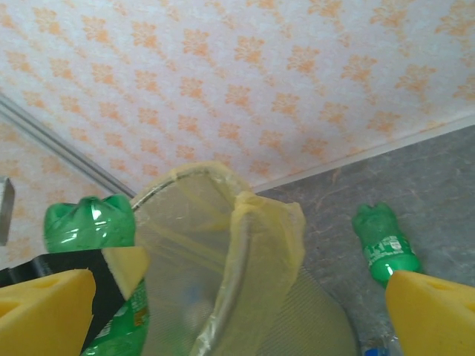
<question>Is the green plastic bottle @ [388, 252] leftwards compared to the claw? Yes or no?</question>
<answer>no</answer>
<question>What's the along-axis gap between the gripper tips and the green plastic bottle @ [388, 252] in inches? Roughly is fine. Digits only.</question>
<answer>9</answer>
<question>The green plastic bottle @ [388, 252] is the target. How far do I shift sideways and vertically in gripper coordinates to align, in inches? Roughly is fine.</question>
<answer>right: 7 and down: 7</answer>
